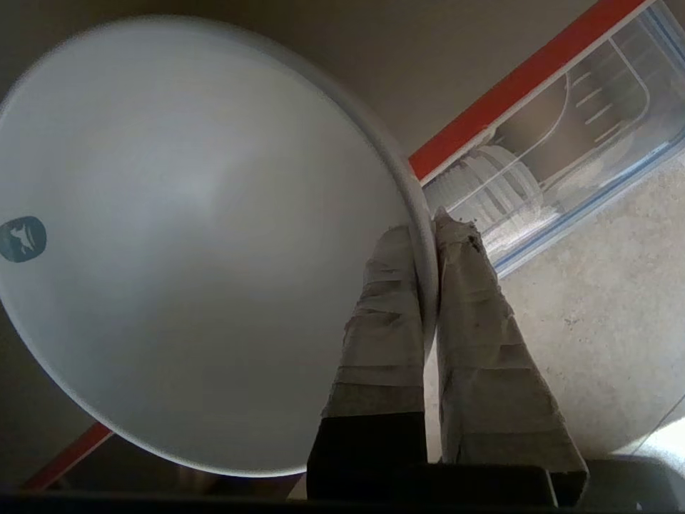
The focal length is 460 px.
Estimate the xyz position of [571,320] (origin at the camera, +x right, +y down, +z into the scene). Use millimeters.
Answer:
(319, 88, 612)

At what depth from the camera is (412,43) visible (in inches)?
6.37

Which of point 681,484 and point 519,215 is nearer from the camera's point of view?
point 519,215

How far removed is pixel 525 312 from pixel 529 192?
0.341 m

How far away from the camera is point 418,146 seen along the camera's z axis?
0.170 m

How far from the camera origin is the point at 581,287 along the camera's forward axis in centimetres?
59.7

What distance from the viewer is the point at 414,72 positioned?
0.164 meters

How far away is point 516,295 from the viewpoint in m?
0.636

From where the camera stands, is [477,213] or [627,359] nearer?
[477,213]

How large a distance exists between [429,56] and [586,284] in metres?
0.538

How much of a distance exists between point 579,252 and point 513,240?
304 millimetres

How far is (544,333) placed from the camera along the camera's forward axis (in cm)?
63.0

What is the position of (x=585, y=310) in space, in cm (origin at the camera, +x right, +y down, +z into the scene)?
(33.5, 7.4, 60.2)

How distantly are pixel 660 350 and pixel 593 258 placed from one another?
15.5 centimetres

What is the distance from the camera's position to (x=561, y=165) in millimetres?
331

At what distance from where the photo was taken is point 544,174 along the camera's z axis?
1.109 ft

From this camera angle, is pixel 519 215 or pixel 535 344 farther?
pixel 535 344

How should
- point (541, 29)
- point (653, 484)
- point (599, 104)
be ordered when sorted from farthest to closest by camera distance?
point (653, 484) > point (599, 104) > point (541, 29)

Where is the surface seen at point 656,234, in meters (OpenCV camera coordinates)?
(0.401, -0.029, 0.548)

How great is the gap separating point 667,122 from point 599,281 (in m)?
0.347

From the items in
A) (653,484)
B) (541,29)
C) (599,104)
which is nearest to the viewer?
(541,29)

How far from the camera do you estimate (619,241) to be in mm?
567

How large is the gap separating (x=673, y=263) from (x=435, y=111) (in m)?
0.550
